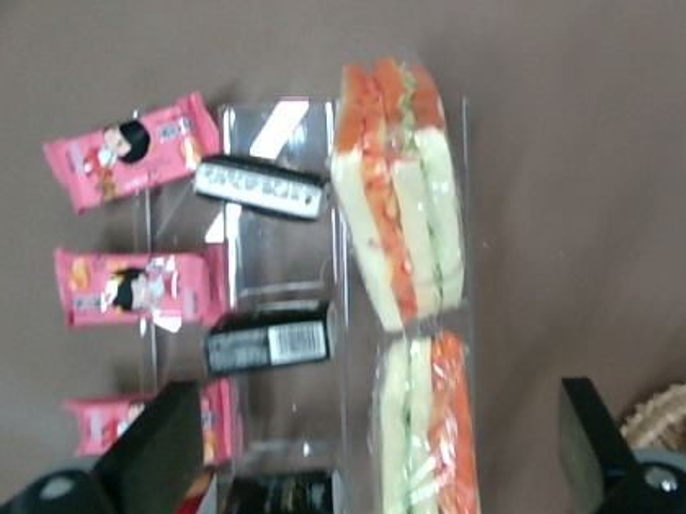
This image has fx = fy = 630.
(1) The sandwich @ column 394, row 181 won't move. To reach it, does the snack rack @ column 304, row 415 go up or down in the image?
Solution: up
(2) Seen from the camera, does the snack rack @ column 304, row 415 have to move closer or farther to get over to the sandwich?
Solution: closer
(3) Is the snack rack @ column 304, row 415 over to the right of my hand? Yes or no?
Solution: no
